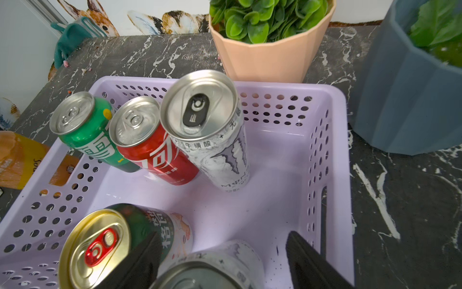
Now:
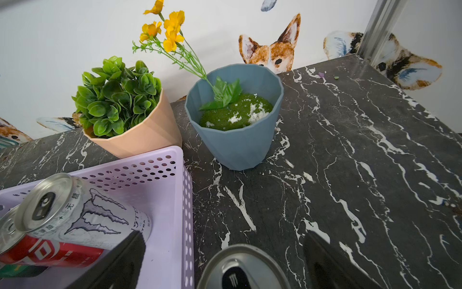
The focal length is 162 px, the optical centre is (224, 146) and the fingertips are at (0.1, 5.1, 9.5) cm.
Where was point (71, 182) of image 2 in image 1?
[230, 91]
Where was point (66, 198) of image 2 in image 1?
[230, 111]
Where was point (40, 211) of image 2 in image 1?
[194, 116]
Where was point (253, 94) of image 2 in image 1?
out of view
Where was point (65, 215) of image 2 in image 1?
[226, 135]
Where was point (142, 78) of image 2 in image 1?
out of view
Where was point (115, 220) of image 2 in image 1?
[244, 157]
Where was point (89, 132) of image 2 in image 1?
[219, 30]
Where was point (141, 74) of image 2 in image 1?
out of view
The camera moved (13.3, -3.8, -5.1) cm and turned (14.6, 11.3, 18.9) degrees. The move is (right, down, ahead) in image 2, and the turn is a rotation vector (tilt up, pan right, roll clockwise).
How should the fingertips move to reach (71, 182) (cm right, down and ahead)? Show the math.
Same point in image 1: (230, 91)
Lens distortion: small
Corrected for the turn = (230, 91) rotated by (-14.6, -11.3, -18.9) degrees = (188, 139)
Parallax in x = 188 − 71 = 117 px
Pixels from centre = 188 − 224 = -36 px
Depth = (focal length × move right − pixels from centre × move ahead) ÷ parallax = (162 × 13.3 − (-36) × (-5.1)) ÷ 117 = (2154.6 − 183.6) ÷ 117 = 1971 ÷ 117 = 16.8 cm
Right of the camera ≈ -15.8 cm
Down from the camera ≈ 3.5 cm
Offset = (right, down, depth) − fingertips = (-15.8, 3.5, 16.8) − (0.1, 5.1, 9.5) = (-15.9, -1.6, 7.3) cm
Would closing now pinch that exact spot? no
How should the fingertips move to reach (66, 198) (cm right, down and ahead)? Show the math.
Same point in image 1: (230, 111)
Lens distortion: small
Corrected for the turn = (230, 111) rotated by (-14.6, -11.3, -18.9) degrees = (194, 157)
Parallax in x = 194 − 66 = 128 px
Pixels from centre = 194 − 224 = -30 px
Depth = (focal length × move right − pixels from centre × move ahead) ÷ parallax = (162 × 13.3 − (-30) × (-5.1)) ÷ 128 = (2154.6 − 153) ÷ 128 = 2001.6 ÷ 128 = 15.6 cm
Right of the camera ≈ -15.2 cm
Down from the camera ≈ 4.7 cm
Offset = (right, down, depth) − fingertips = (-15.2, 4.7, 15.6) − (0.1, 5.1, 9.5) = (-15.3, -0.4, 6.1) cm
Would closing now pinch that exact spot? no
